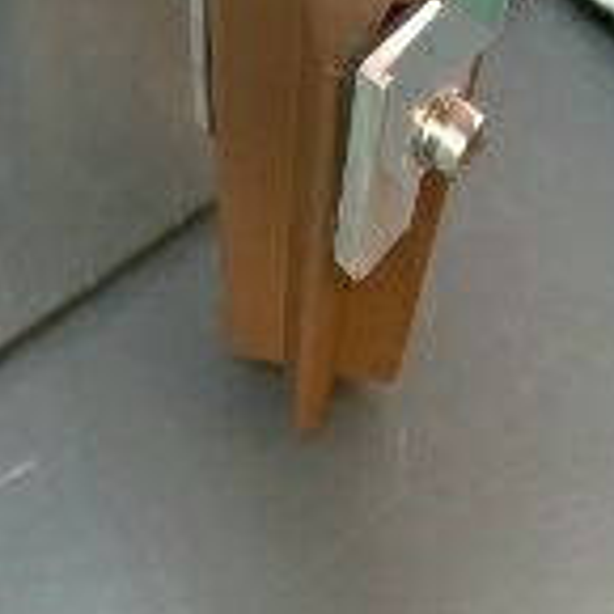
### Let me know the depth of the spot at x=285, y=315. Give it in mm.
183 mm

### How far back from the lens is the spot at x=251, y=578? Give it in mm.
186 mm

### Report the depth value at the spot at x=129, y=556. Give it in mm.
185 mm

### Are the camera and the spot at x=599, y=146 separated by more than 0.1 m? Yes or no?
yes

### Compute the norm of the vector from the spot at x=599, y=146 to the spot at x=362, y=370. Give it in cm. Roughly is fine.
14 cm

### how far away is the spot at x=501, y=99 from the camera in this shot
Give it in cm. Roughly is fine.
28 cm

